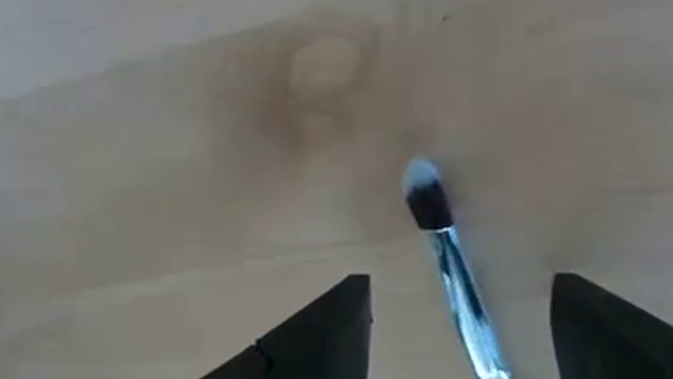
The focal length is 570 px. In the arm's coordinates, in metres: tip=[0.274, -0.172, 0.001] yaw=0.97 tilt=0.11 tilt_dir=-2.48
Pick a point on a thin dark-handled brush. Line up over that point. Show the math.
Thin dark-handled brush: at (460, 298)
Going straight down, the gripper lands at: (445, 283)
Error right in the image ≈ 0.003 m
Error up in the image ≈ -0.003 m
Image right, in the arm's axes = (cos(yaw), sin(yaw)) = (cos(0.97), sin(0.97)) = (0.565, 0.825)
Image up, in the arm's axes = (-sin(yaw), cos(yaw)) = (-0.825, 0.565)
Move = error right * image right + error up * image up = 0.003 * (0.565, 0.825) + (-0.003) * (-0.825, 0.565) = (0.004, 0.001) m
New position = tip + move = (0.274, -0.172) + (0.004, 0.001) = (0.278, -0.171) m
Distance to move = sqrt(0.004^2 + 0.001^2) = 0.004 m
Lined up to begin with (within 0.02 m)? 0.004 < 0.02, so yes
